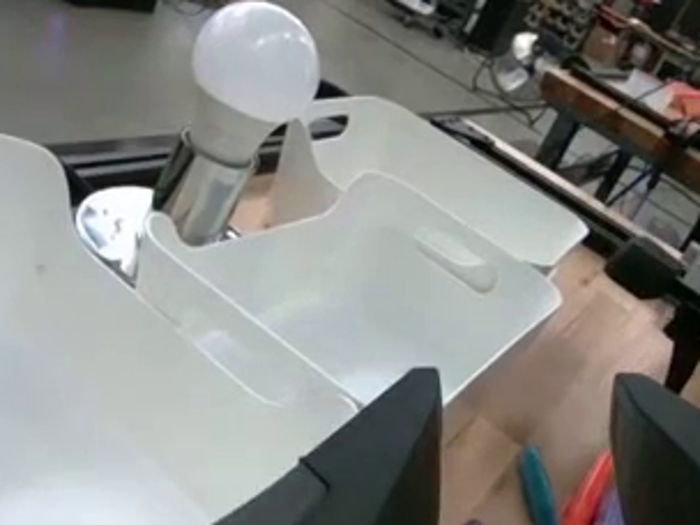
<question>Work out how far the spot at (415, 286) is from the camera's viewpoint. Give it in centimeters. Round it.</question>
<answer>approx. 44 centimeters</answer>
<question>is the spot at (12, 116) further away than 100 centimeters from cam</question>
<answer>yes</answer>
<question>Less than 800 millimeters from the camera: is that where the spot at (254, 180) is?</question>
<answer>yes</answer>
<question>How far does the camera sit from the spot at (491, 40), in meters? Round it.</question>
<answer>approx. 3.97 meters</answer>
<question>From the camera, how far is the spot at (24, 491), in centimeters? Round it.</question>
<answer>approx. 28 centimeters</answer>
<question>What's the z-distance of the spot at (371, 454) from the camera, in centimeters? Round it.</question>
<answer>approx. 8 centimeters</answer>
